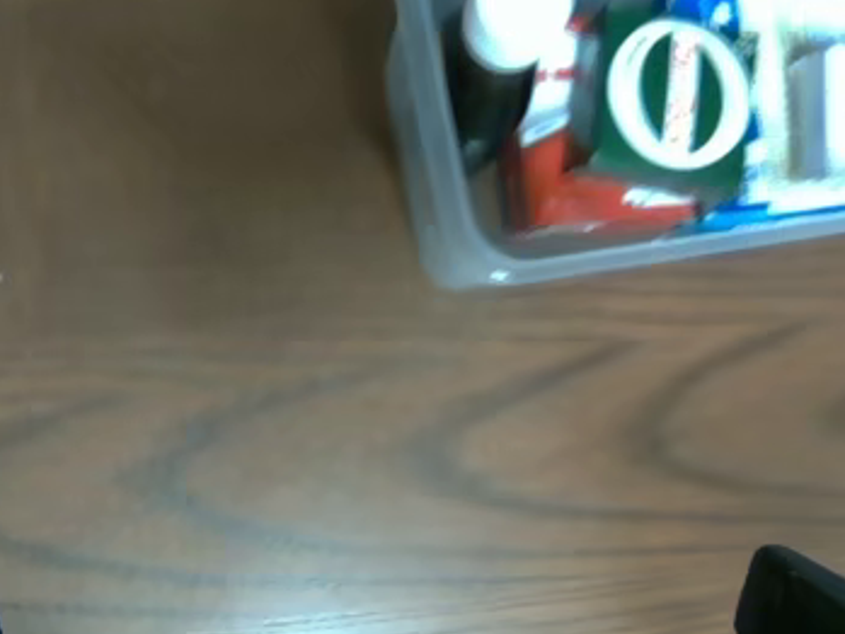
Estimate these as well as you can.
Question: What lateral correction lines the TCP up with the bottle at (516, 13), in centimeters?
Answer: Right: 5.1 cm

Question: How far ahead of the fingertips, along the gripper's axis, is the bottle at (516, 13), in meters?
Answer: 0.181 m

